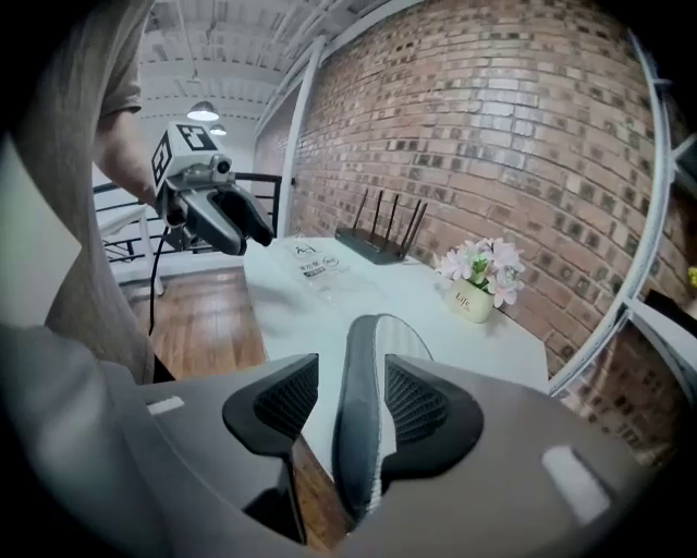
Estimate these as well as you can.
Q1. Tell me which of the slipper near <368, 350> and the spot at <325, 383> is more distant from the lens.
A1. slipper near <368, 350>

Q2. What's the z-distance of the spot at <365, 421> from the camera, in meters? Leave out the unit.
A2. 0.14

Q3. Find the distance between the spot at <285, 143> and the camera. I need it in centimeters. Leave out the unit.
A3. 180

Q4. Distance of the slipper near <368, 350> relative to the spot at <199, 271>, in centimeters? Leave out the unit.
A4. 205

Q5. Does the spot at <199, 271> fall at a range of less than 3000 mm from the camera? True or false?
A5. True

